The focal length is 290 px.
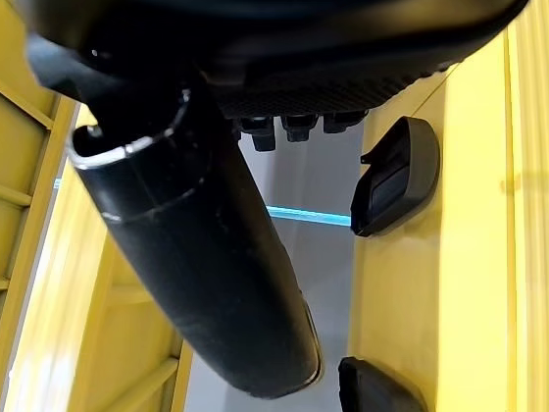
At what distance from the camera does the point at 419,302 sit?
0.40 metres

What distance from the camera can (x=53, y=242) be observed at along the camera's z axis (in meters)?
0.25

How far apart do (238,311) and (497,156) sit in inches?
13.27

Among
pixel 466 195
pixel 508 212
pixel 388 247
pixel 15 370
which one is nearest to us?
pixel 15 370

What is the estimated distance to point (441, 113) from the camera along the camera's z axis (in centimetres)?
42.7

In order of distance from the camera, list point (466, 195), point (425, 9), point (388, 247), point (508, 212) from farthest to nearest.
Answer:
point (388, 247)
point (466, 195)
point (508, 212)
point (425, 9)

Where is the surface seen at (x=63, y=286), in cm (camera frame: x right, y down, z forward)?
(-17.5, 6.7, 23.9)

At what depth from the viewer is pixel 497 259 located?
0.28 meters

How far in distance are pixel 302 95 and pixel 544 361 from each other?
30.0 centimetres

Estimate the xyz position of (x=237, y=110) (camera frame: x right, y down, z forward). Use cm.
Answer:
(-0.9, -2.4, 7.7)

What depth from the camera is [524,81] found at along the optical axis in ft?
1.00

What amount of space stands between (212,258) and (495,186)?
0.33 meters

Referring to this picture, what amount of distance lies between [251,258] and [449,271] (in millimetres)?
354

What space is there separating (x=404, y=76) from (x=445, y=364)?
365mm

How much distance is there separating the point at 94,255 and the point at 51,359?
0.09 m

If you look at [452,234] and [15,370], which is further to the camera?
[452,234]

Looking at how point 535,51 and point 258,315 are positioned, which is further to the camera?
point 535,51

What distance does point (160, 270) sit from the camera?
0.204ft

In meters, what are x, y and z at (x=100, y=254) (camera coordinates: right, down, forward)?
(-0.148, 0.041, 0.248)

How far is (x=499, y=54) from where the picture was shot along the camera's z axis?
0.33 m

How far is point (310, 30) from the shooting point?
0.170 feet

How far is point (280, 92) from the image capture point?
0.221 feet

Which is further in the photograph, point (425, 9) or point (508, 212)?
point (508, 212)
